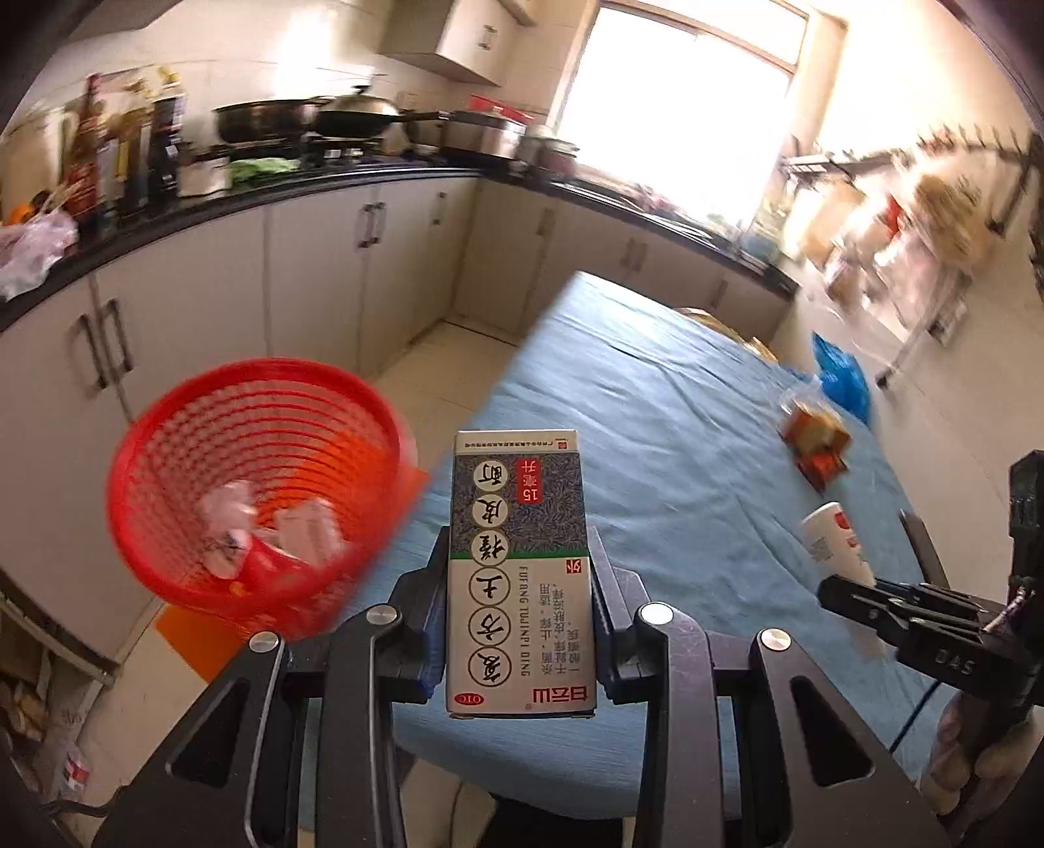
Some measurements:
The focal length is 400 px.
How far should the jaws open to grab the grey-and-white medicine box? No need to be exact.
4cm.
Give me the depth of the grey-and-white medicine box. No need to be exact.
10cm.
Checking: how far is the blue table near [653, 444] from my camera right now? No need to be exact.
33cm.
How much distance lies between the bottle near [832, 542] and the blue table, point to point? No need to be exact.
18cm.
